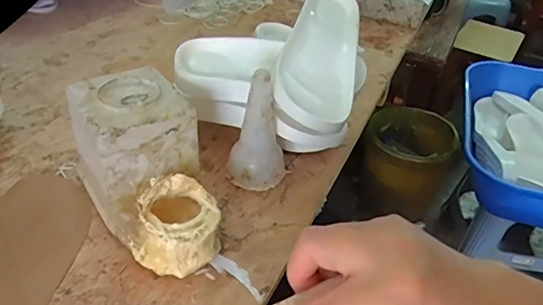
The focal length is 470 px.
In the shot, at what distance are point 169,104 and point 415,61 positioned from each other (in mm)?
1144

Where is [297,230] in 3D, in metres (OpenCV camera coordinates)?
(0.028, 0.086, 0.518)

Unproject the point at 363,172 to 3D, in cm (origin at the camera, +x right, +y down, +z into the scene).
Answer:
(29.9, 6.6, 152.5)

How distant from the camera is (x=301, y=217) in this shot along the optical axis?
1.756ft

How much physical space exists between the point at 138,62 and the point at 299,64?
13.76 inches

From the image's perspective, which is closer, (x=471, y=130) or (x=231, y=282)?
(x=231, y=282)

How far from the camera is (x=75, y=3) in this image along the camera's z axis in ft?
3.16

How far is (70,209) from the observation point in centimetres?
51.3

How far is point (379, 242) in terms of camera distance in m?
0.25

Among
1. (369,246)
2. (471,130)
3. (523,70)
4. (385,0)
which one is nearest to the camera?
(369,246)

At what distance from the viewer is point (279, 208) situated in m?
0.54

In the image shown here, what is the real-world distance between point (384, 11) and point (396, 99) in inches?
23.92

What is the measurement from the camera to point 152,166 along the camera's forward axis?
474 mm

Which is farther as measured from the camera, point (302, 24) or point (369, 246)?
point (302, 24)

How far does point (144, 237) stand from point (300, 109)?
0.21 metres

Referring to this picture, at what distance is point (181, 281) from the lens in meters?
0.45

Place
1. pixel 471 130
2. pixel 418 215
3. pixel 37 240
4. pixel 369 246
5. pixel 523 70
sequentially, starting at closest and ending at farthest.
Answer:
pixel 369 246, pixel 37 240, pixel 471 130, pixel 523 70, pixel 418 215

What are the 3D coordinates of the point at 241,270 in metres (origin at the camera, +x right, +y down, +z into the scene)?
(-0.030, 0.117, 0.466)

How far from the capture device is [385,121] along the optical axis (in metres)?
1.55

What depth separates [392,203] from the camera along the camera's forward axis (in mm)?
1545

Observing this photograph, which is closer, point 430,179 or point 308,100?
point 308,100

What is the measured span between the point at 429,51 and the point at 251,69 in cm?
103.7

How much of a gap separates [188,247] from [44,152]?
0.892 feet
